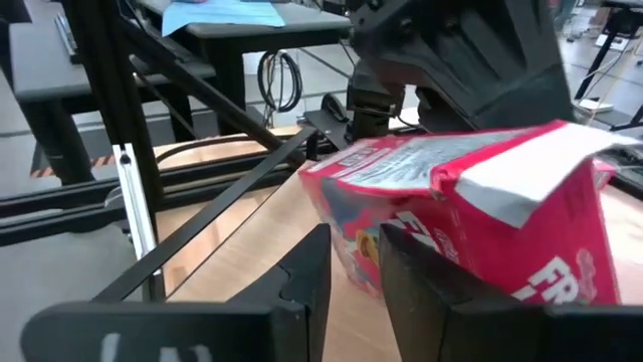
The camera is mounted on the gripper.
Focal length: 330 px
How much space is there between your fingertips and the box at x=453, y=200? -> 3.8 centimetres
